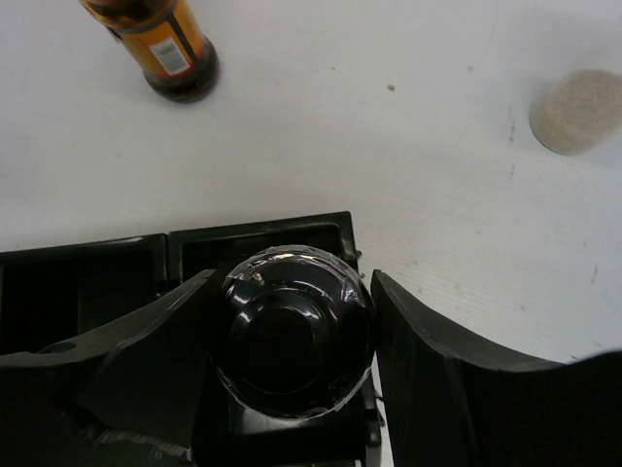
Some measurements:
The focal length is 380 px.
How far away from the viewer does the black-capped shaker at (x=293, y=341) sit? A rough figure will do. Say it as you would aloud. Five inches.
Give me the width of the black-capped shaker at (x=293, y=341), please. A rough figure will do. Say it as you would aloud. Two inches.
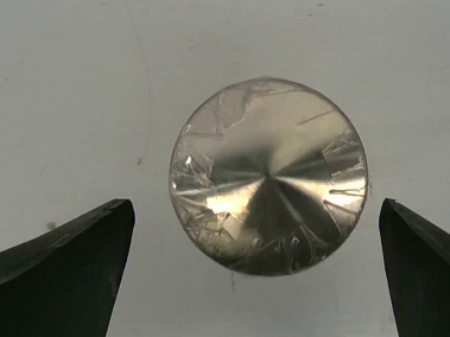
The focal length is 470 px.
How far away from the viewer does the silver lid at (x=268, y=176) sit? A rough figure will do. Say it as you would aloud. Six inches.
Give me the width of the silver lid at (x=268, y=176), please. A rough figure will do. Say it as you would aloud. Three inches.
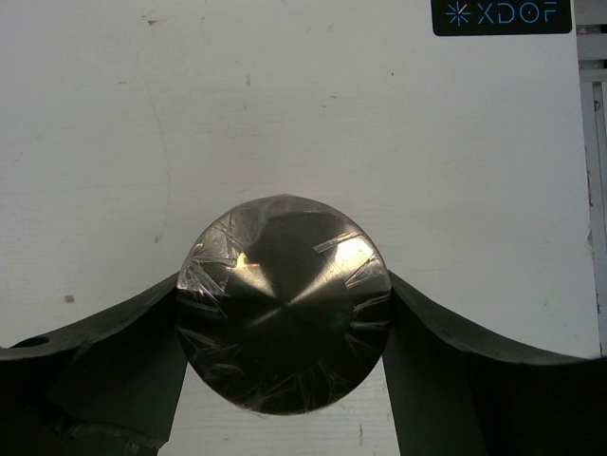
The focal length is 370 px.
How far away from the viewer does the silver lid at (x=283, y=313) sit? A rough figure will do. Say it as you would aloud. Four inches.
